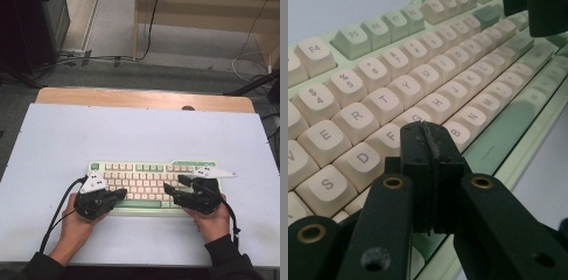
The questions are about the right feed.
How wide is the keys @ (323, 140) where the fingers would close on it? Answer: Around 17 mm
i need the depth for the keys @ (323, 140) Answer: Around 110 mm
